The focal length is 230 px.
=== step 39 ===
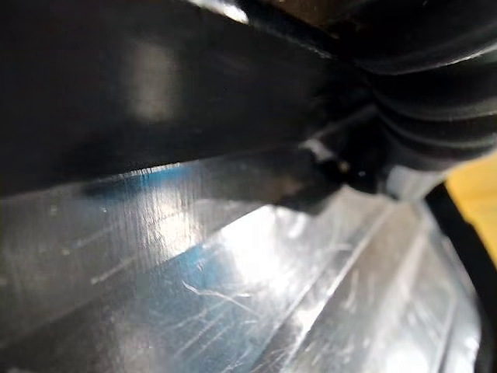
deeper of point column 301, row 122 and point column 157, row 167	Point column 301, row 122
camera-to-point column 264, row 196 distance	10 centimetres
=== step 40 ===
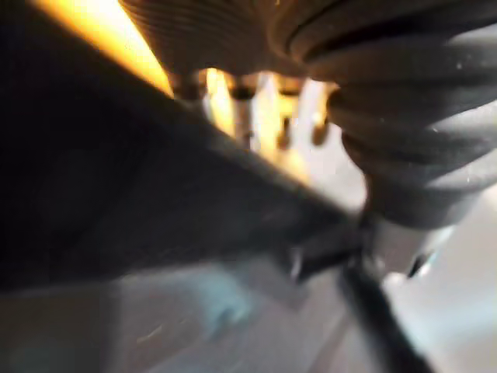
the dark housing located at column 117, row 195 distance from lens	8 centimetres
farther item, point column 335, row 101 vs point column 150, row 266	Point column 150, row 266
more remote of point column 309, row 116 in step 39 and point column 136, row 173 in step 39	Point column 309, row 116 in step 39
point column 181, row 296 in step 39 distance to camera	8 centimetres
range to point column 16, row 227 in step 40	7 centimetres
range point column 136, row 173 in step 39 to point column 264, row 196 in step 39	5 centimetres
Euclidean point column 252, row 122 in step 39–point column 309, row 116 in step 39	3 centimetres
